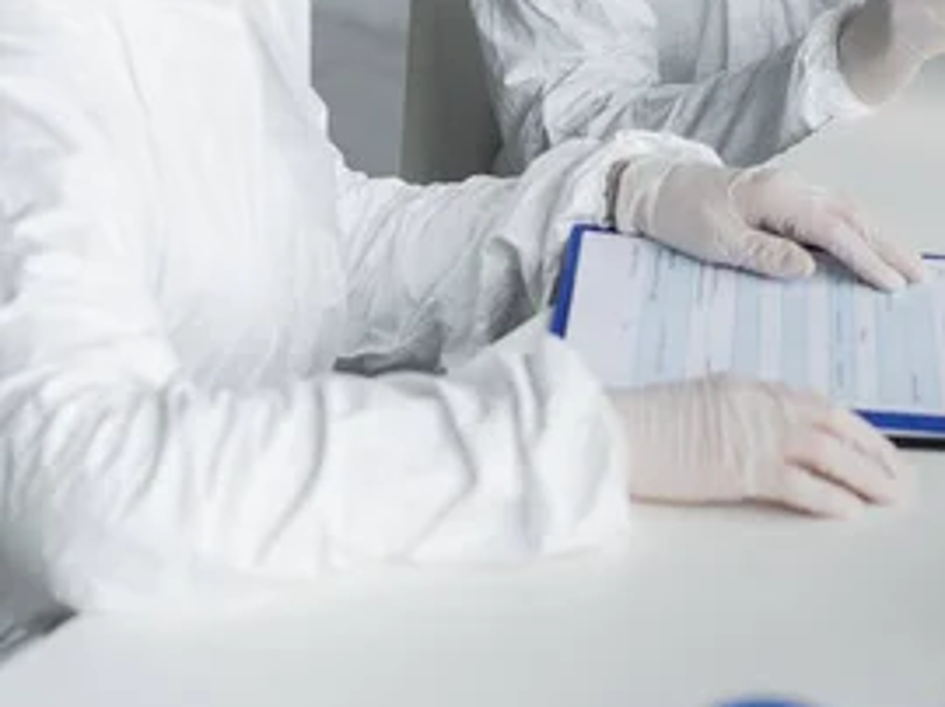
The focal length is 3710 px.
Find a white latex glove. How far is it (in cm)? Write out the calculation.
Pixel: (754, 222)
Edge pixels: (617, 187), (922, 267)
Size in pixels = √((922 - 617)² + (267 - 187)²) = 315 px
True size ≈ 17.4 cm
Distance = focal length × true size / size in pixels = 3710 × 17.4 / 315 = 204.9 cm
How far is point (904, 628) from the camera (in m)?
1.727
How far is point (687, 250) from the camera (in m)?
2.051
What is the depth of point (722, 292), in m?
2.013
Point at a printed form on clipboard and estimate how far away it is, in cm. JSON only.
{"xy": [876, 341], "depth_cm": 196.5}
